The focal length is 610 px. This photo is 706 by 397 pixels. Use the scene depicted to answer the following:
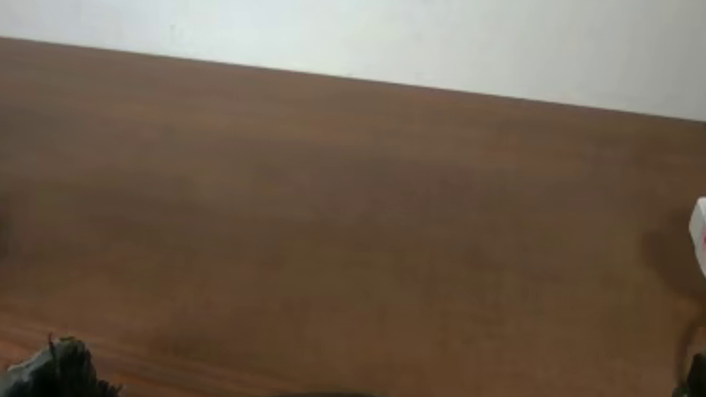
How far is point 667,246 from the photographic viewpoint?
1.353 feet

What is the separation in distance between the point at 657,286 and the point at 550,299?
0.073 meters

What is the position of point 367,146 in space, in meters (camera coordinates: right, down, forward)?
(0.013, -0.045, 0.521)

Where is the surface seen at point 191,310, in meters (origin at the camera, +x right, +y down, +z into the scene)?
(-0.090, 0.062, 0.356)

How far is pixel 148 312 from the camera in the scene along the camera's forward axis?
0.354 metres

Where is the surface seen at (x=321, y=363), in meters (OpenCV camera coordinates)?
(-0.015, 0.084, 0.324)

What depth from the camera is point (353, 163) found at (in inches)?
19.64

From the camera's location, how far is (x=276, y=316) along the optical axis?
353 mm

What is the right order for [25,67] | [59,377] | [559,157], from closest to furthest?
1. [59,377]
2. [559,157]
3. [25,67]

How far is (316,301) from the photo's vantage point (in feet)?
1.194

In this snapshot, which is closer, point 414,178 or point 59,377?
point 59,377

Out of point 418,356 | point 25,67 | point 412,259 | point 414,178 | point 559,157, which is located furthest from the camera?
point 25,67

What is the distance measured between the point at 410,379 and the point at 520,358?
0.061 meters

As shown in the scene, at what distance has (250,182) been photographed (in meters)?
0.471

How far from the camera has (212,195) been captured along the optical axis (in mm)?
455

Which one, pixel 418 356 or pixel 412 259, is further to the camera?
pixel 412 259

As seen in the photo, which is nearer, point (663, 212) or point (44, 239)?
point (44, 239)

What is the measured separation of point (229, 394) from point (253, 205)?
16.5cm

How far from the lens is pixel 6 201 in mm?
443

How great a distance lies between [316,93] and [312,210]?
0.206 meters

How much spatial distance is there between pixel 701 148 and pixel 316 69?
0.386 metres

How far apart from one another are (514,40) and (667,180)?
0.198 metres

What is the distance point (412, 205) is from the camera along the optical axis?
0.450 m
